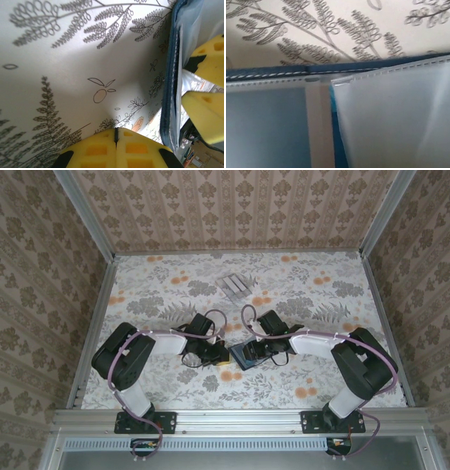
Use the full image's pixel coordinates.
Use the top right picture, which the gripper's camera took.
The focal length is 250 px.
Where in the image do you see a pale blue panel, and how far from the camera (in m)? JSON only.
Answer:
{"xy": [253, 156], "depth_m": 0.092}

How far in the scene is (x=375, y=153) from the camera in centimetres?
9.1

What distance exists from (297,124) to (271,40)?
0.149 feet

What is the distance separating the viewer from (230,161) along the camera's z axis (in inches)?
3.64

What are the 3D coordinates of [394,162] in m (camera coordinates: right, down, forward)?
(0.020, 0.028, 0.089)

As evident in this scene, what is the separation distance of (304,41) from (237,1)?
0.146 feet

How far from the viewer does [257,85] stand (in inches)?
3.68

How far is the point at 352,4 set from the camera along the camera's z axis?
0.102 meters

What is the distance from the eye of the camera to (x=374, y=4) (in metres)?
0.099

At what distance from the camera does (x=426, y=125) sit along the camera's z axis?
87 mm

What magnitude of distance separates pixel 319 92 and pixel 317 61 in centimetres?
1.9

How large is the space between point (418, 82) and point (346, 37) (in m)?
0.033

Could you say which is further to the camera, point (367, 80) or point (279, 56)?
point (279, 56)

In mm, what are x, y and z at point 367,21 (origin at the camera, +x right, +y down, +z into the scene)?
(11, -23, 100)

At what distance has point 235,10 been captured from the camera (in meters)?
0.125

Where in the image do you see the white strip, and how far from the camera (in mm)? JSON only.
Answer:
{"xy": [319, 143], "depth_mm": 91}

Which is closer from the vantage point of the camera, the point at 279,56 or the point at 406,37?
the point at 406,37

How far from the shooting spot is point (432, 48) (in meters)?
0.091

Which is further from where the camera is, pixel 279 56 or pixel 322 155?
pixel 279 56
